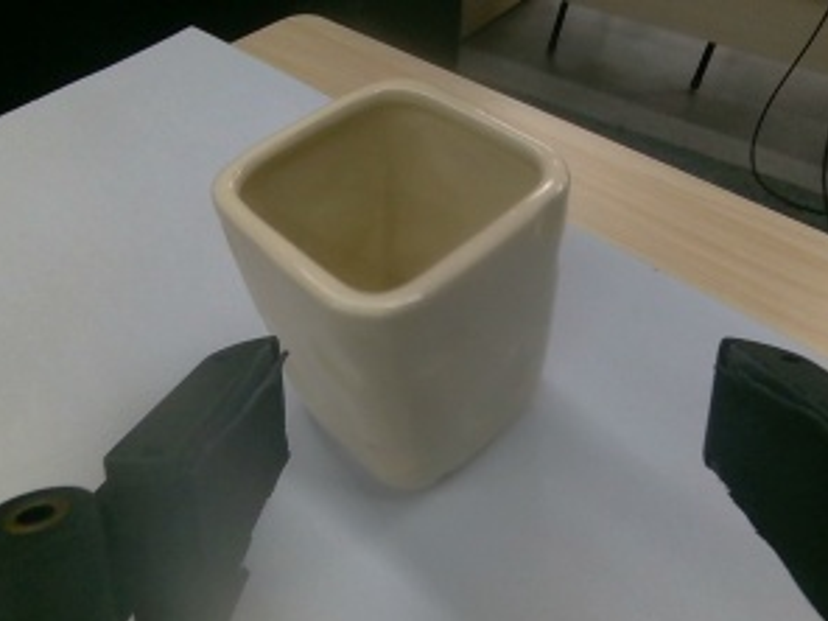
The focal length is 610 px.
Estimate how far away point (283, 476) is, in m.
0.228
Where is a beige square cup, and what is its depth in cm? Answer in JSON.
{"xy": [390, 208], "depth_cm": 22.7}
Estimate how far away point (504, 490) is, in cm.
22.0
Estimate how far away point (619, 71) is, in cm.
163.7
